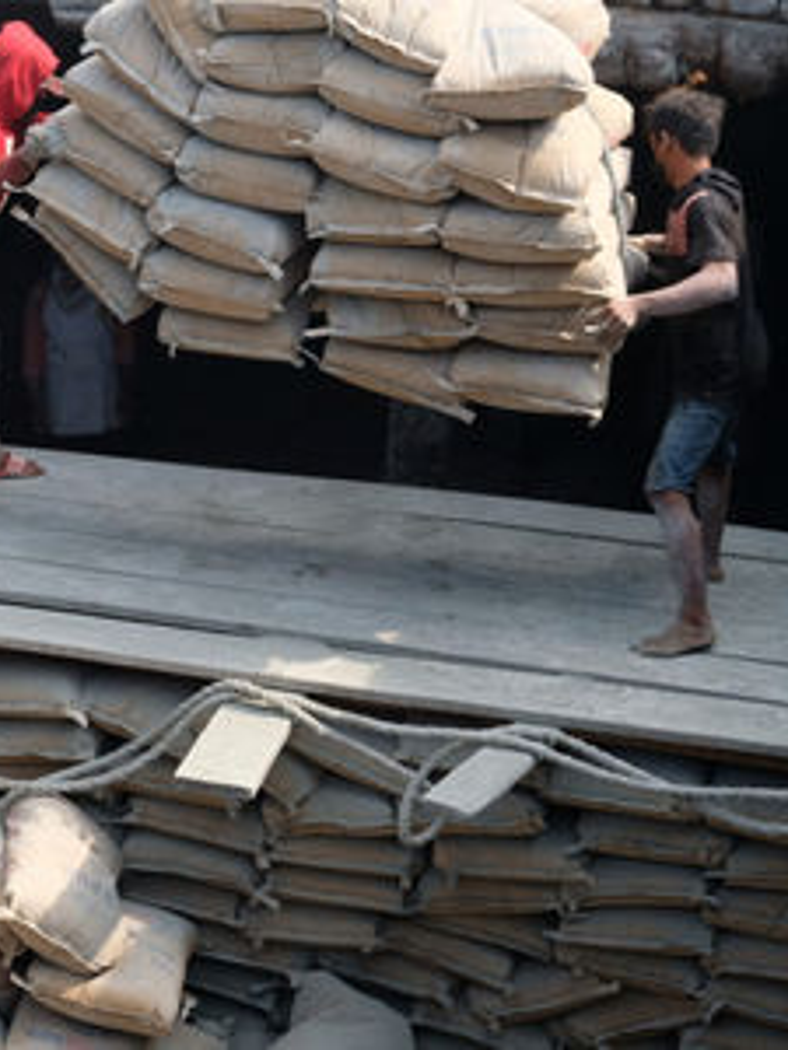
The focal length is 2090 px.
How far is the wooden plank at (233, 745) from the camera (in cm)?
604.3
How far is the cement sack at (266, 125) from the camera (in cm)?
628.5
